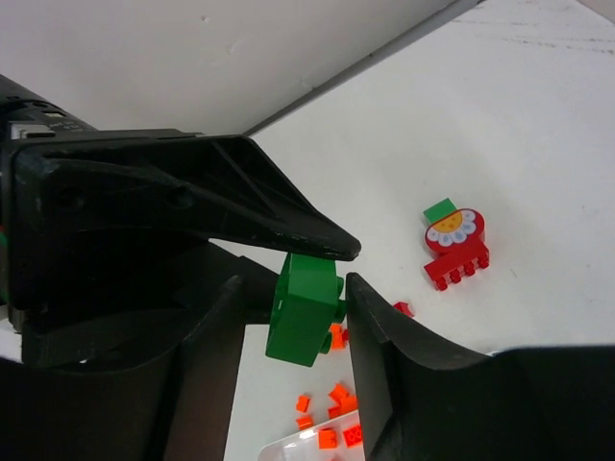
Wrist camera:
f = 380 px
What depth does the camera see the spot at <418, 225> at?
Roughly 45.3 centimeters from the viewpoint.
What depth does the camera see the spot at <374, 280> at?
Roughly 44.4 centimeters from the viewpoint.
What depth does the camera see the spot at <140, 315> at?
Roughly 15.1 centimeters from the viewpoint.
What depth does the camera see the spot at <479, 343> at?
Roughly 37.0 centimeters from the viewpoint.
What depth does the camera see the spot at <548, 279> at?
Roughly 37.0 centimeters from the viewpoint.
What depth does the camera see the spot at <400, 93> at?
Roughly 55.8 centimeters from the viewpoint.
